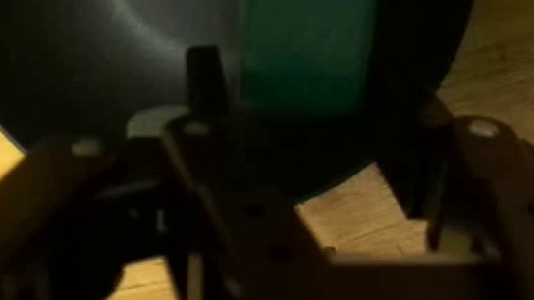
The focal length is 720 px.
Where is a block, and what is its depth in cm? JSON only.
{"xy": [309, 28], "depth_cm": 16.0}
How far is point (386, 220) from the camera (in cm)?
29.4
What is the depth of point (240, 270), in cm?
8.4
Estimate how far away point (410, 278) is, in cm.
9.2
